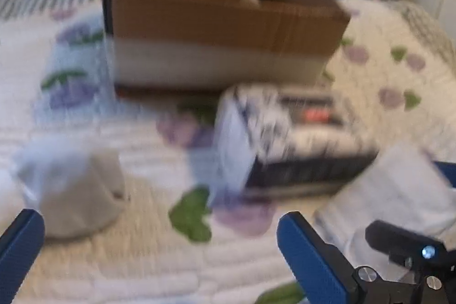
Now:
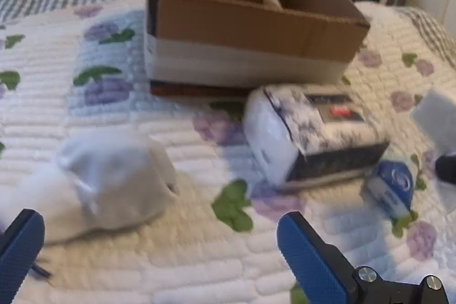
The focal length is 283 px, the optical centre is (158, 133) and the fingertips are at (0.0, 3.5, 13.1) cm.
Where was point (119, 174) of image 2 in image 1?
[61, 181]
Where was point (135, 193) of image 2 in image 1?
[78, 201]
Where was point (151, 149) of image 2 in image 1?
[94, 156]
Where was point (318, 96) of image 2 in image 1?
[294, 97]
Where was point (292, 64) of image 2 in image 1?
[265, 63]
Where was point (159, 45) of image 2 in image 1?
[118, 46]
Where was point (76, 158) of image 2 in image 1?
[23, 166]
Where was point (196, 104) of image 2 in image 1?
[162, 106]
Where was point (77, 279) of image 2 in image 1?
[28, 286]
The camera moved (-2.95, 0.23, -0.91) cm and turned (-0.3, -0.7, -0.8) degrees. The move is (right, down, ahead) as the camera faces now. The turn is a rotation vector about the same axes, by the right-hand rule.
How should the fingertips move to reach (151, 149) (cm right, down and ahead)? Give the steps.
In image 1: (94, 156)
Lens distortion: small
With the camera's turn undone = (94, 156) rotated by (0.3, 0.7, 0.8) degrees = (97, 154)
Disparity in x = 97 − 151 = -54 px
Pixels from centre = 97 − 158 = -61 px
Depth = (focal length × move right − pixels from centre × move ahead) ÷ disparity = (283 × (-2.95) − (-61) × (-0.91)) ÷ (-54) = (-834.85 − 55.51) ÷ (-54) = -890.36 ÷ (-54) = 16.5 cm
Right of the camera = (x − centre x) × depth ÷ focal length = (151 − 158) × 16.5 ÷ 283 = -0.4 cm
Down from the camera = (y − centre y) × depth ÷ focal length = (149 − 133) × 16.5 ÷ 283 = 0.9 cm
Offset = (right, down, depth) − fingertips = (-0.4, 0.9, 16.5) − (0.0, 3.5, 13.1) = (-0.4, -2.6, 3.4) cm
Is that point where the fingertips would close? no
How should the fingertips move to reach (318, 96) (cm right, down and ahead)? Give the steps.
In image 1: (294, 97)
Lens distortion: too large to triangulate
Depth ≈ 20.5 cm
Right of the camera ≈ 13.2 cm
Down from the camera ≈ -3.1 cm
Offset = (right, down, depth) − fingertips = (13.2, -3.1, 20.5) − (0.0, 3.5, 13.1) = (13.2, -6.6, 7.4) cm
Is that point where the fingertips would close? no
